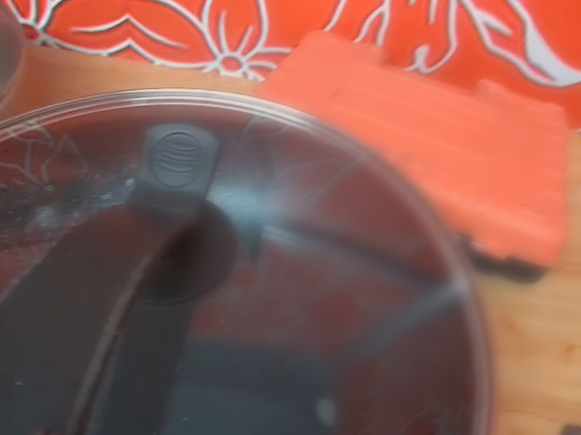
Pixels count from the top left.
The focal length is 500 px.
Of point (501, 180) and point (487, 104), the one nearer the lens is point (501, 180).
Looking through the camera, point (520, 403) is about 32 centimeters away.
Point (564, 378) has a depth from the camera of 34 centimeters.
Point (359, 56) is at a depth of 49 centimeters.
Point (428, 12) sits 51 centimeters from the camera.
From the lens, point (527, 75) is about 54 centimeters away.
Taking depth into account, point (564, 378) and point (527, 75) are 33 centimeters apart.
